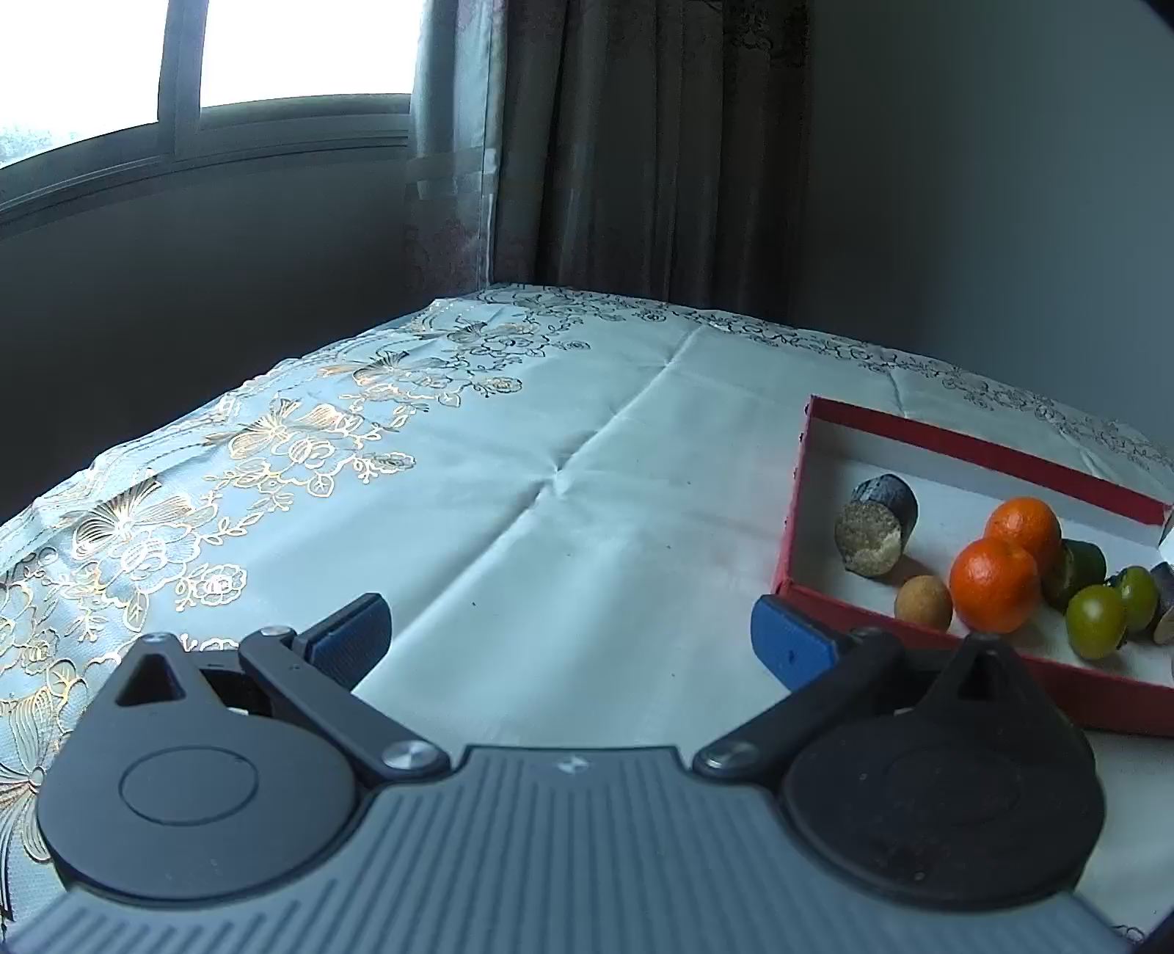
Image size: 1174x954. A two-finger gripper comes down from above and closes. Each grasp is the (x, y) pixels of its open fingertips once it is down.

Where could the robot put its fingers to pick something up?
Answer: [[823, 545], [913, 535]]

